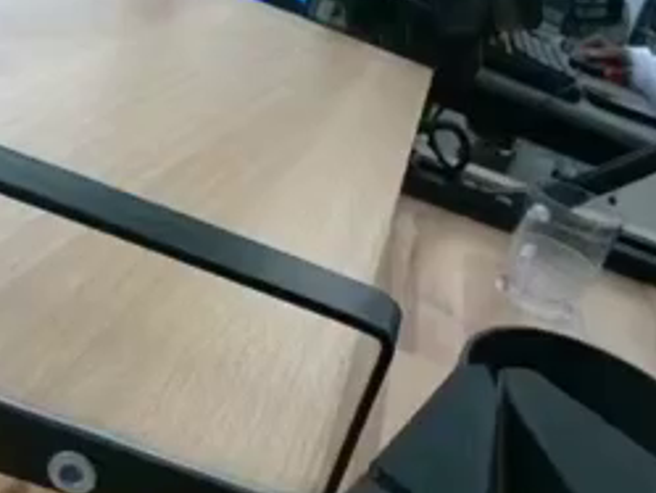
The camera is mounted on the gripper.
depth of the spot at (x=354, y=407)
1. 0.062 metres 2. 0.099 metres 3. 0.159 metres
3
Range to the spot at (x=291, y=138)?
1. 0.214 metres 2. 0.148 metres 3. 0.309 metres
3
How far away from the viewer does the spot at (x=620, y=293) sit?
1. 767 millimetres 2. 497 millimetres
1
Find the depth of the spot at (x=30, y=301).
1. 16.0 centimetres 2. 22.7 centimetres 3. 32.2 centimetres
1
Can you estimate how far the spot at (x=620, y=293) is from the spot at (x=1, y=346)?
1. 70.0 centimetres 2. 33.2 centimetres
1
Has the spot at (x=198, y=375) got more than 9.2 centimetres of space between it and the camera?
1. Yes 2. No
1
